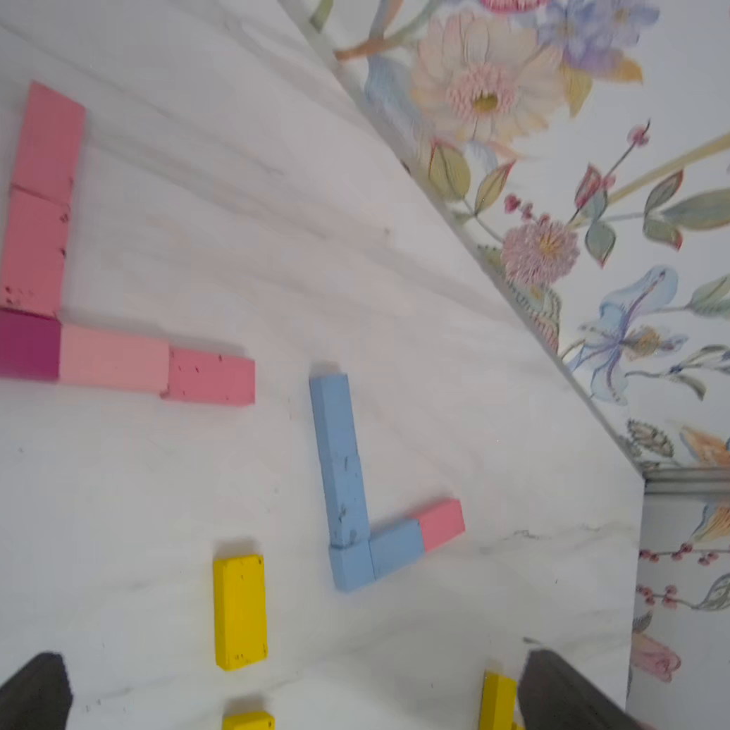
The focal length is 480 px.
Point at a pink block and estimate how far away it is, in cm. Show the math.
Position in the image: (103, 359)
Edges: (60, 353), (168, 365)
Apparent size = √((168 − 60)² + (365 − 353)²) = 109 px
Physical size ≈ 5.7 cm
Depth = focal length × physical size / apparent size = 480 × 5.7 / 109 = 25.1 cm
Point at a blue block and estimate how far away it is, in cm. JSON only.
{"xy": [395, 547], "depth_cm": 37.7}
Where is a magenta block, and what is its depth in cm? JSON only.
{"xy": [24, 356], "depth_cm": 23.7}
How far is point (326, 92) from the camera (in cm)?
41.4
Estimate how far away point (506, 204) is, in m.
0.521
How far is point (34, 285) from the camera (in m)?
0.243
